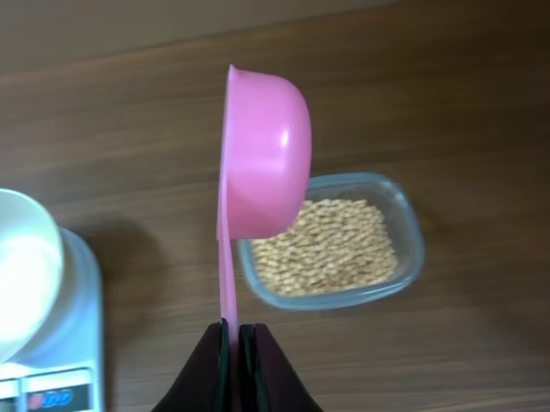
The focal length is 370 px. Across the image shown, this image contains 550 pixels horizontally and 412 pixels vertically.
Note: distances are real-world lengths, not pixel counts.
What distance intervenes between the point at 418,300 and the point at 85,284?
13.60 inches

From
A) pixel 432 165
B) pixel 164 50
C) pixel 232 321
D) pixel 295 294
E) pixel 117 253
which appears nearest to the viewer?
pixel 232 321

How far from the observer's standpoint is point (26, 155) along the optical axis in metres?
0.458

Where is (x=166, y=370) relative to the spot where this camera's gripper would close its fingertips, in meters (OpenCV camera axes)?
(-0.100, 0.132, 0.271)

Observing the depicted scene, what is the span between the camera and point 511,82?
0.504 m

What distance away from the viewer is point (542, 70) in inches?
20.16

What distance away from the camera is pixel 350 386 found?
1.198ft

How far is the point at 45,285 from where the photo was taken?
1.170 feet

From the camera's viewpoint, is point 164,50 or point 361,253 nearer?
point 361,253

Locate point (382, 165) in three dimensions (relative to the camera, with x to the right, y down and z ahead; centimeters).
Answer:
(12.6, -4.9, 45.7)

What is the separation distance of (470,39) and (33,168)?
610 millimetres

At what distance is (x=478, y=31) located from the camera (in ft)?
1.762

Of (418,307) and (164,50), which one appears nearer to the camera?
(418,307)

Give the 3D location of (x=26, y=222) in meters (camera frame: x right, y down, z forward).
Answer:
(-0.255, 0.017, 0.357)

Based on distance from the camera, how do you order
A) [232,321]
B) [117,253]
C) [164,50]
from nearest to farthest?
[232,321] < [117,253] < [164,50]

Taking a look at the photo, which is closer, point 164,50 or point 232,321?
point 232,321

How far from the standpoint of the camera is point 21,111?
1.590ft

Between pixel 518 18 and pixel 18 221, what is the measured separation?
2.252ft

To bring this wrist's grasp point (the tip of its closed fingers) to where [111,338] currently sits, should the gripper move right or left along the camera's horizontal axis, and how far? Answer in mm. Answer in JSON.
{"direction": "left", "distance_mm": 163}

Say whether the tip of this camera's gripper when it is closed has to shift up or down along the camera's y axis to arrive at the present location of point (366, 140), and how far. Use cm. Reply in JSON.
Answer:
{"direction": "up", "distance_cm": 11.6}

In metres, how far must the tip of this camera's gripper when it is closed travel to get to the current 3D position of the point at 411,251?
0.283

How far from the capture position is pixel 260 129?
11.0 cm

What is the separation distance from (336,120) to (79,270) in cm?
34.8

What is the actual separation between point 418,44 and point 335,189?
11.53 inches

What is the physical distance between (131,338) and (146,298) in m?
0.043

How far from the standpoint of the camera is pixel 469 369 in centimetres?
37.3

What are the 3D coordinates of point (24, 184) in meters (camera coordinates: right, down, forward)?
(-0.319, -0.027, 0.442)
